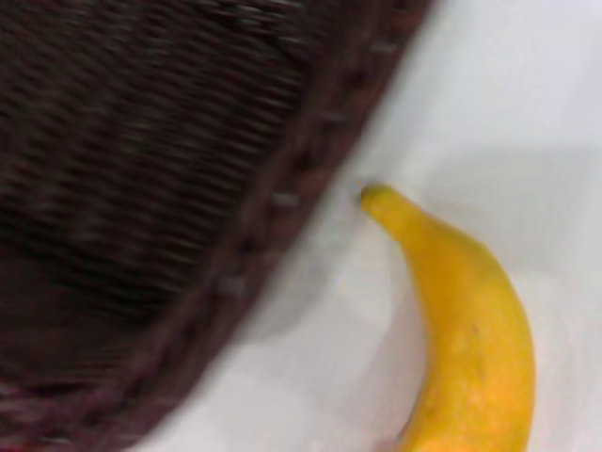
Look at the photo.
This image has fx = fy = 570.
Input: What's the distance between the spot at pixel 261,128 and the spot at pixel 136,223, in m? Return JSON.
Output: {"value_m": 0.062}
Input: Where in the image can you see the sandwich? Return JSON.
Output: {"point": null}
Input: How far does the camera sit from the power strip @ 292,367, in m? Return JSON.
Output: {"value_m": null}
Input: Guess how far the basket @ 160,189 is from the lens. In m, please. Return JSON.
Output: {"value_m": 0.223}
